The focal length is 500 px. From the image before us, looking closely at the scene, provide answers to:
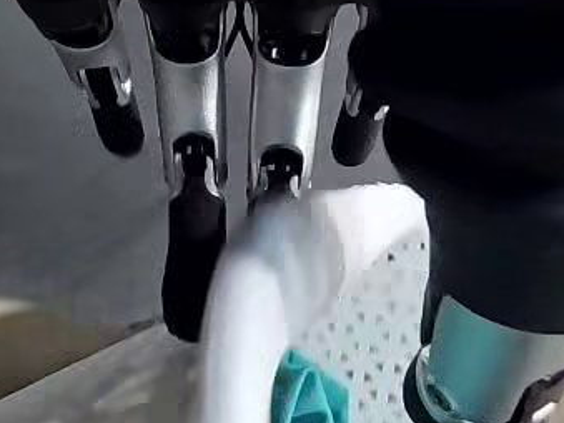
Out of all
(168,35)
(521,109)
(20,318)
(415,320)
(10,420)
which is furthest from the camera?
(415,320)

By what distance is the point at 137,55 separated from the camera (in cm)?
24.9

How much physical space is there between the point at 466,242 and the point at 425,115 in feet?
0.081

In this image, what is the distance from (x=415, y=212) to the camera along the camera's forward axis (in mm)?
211

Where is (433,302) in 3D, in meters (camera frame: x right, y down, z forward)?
(0.034, 0.021, 0.112)

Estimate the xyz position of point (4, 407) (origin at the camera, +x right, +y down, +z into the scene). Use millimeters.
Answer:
(-84, 59, 154)

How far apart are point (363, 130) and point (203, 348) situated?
0.082 m

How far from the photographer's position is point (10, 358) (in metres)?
0.180

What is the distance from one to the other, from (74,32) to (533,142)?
0.307 ft

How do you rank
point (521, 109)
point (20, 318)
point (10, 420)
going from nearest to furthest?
point (521, 109) < point (10, 420) < point (20, 318)

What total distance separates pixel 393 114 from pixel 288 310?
7.4 cm

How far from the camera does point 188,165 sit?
0.154 meters

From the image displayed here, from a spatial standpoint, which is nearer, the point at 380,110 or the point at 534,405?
the point at 534,405

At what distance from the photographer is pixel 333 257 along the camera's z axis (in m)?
0.163

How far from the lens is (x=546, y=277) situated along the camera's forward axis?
78 millimetres

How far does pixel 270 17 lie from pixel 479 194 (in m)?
0.045

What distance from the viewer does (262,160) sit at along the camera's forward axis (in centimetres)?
15.5

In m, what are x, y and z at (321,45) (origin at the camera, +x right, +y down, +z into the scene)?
(0.009, -0.038, 0.116)

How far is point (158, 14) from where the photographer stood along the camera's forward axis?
105mm

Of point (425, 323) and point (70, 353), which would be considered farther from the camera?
point (70, 353)

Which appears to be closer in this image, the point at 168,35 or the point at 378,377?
the point at 168,35

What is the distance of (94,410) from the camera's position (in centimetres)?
14.5
